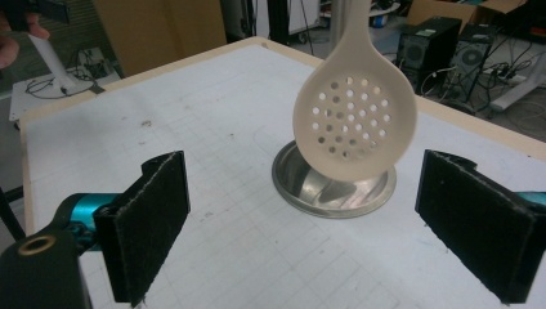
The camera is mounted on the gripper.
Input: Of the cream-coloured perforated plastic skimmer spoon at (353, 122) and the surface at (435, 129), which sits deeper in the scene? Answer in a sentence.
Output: It would be the surface at (435, 129).
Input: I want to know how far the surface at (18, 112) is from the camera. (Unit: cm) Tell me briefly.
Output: Roughly 167.1 cm.
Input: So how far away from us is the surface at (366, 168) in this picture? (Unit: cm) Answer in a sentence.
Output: That's 25.8 cm.
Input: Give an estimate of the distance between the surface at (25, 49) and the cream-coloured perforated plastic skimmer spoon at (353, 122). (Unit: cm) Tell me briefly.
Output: ~275.6 cm
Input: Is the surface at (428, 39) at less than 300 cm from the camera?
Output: Yep.
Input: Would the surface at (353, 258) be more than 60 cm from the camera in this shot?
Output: Nope.
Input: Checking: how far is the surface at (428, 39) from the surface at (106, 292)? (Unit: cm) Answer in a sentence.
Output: I'd say 167.3 cm.
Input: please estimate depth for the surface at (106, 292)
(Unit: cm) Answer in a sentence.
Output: I'd estimate 24.9 cm.
